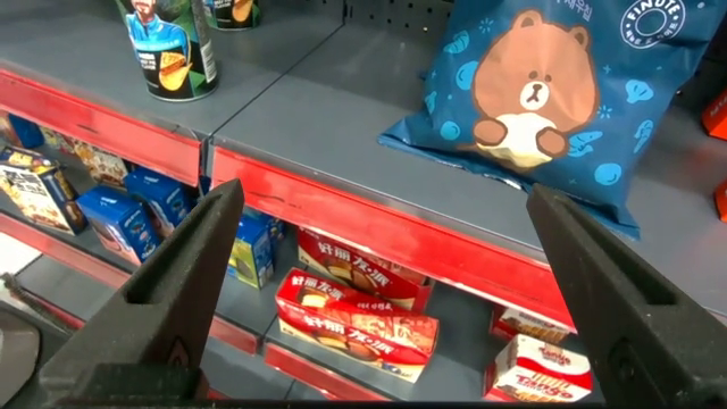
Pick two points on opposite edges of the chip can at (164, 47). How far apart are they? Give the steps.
True size ≈ 6.2 cm
Edge pixels: (135, 54), (210, 38)
Apparent size = √((210 - 135)² + (54 - 38)²) = 77 px
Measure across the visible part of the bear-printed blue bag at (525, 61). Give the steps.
True size ≈ 15.7 cm
Edge pixels: (445, 32), (664, 112)
Apparent size = √((664 - 445)² + (112 - 32)²) = 233 px
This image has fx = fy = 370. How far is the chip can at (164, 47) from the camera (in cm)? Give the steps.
Depth = focal length · true size / apparent size = 370 · 6.2 / 77 = 29.8 cm
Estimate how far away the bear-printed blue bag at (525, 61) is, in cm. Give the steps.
Depth = focal length · true size / apparent size = 370 · 15.7 / 233 = 24.9 cm
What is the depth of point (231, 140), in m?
0.314
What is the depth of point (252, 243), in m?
0.597
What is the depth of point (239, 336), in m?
0.625
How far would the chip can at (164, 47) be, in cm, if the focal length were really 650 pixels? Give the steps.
Depth = focal length · true size / apparent size = 650 · 6.2 / 77 = 52.3 cm
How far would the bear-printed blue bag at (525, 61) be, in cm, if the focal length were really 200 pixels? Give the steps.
Depth = focal length · true size / apparent size = 200 · 15.7 / 233 = 13.5 cm
